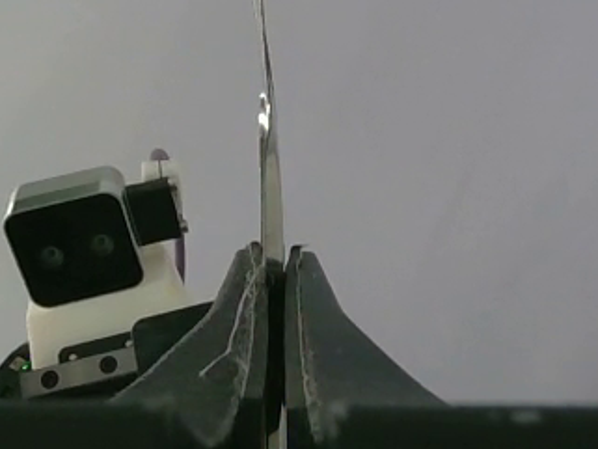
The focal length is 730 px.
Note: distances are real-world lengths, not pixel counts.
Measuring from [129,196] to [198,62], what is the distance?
46.8cm

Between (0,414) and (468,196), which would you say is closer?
(0,414)

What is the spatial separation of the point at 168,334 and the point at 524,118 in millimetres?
520

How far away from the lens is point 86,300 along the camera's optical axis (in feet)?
0.859

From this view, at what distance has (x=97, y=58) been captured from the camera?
2.331 feet

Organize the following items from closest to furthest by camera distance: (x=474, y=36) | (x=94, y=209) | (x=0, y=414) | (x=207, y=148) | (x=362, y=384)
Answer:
1. (x=0, y=414)
2. (x=362, y=384)
3. (x=94, y=209)
4. (x=474, y=36)
5. (x=207, y=148)

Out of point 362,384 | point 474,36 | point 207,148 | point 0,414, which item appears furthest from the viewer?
point 207,148

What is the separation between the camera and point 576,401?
716mm

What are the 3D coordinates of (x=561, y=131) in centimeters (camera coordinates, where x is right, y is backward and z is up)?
(24.5, -67.6, 8.7)

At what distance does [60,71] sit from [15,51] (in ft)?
0.169

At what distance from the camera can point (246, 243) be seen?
72.4 centimetres

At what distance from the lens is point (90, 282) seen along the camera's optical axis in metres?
0.260

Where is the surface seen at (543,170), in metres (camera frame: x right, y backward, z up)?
(0.229, -0.684, 0.051)

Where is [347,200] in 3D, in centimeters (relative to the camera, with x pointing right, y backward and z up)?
(4.7, -70.9, 2.4)

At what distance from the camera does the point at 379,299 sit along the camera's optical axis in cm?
72.2

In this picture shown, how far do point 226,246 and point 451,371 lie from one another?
0.827ft

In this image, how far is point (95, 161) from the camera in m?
0.722

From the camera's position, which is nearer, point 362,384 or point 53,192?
point 362,384

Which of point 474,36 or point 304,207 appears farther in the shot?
point 304,207

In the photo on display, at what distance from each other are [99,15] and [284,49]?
187 mm

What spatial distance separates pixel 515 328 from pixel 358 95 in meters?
0.270

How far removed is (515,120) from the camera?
679mm

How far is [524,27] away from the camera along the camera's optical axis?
2.179ft
